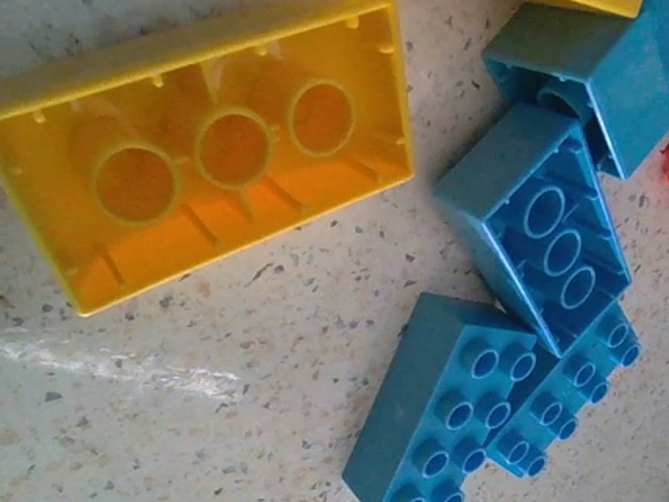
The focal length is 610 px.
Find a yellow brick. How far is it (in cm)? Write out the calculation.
Location: (196, 144)
Opposite edges: (17, 210), (401, 46)
Apparent size = √((401 − 17)² + (210 − 46)²) = 418 px
Physical size ≈ 6.3 cm
Depth = focal length × physical size ÷ apparent size = 610 × 6.3 ÷ 418 = 9.2 cm
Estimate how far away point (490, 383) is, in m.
0.17
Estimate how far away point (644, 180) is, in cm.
19.8
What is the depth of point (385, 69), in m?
0.10
